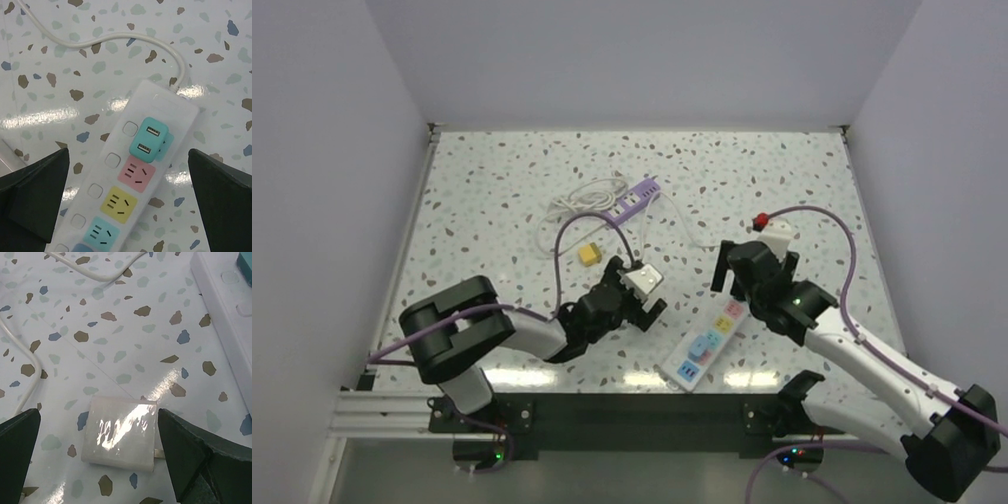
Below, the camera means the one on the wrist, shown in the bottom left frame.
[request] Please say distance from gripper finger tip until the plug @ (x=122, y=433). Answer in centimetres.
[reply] 2.7
